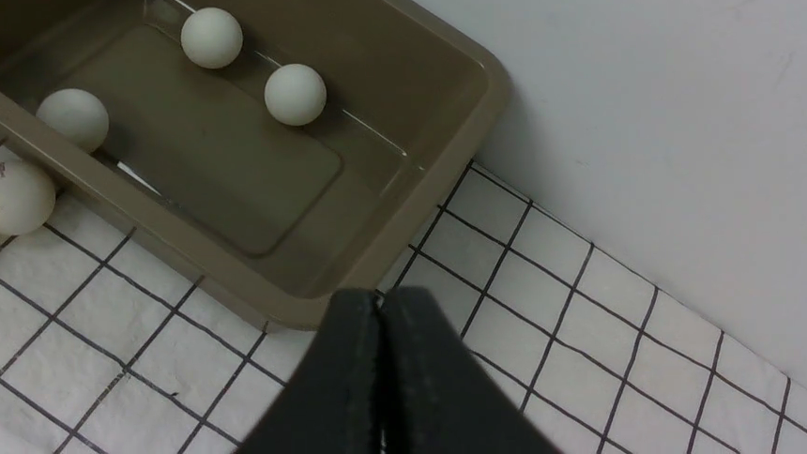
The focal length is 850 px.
- the table tennis ball at x=296, y=91 measured width (inches): 1.5
- the table tennis ball at x=296, y=91 z distance from camera (inches): 21.1
